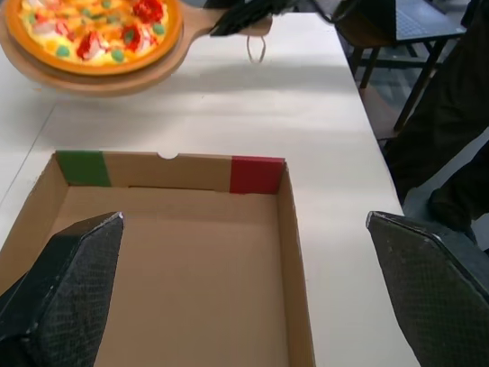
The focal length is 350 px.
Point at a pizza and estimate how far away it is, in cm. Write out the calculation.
Location: (95, 20)
Opposite edges: (19, 21), (172, 21)
Size in the image = 172 - 19 = 153 px
Actual size ~ 14.4 cm
Depth = focal length * actual size / size in the image = 350 * 14.4 / 153 = 32.9 cm
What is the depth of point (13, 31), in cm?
31.9
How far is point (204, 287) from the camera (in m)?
0.279
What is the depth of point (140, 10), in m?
0.352
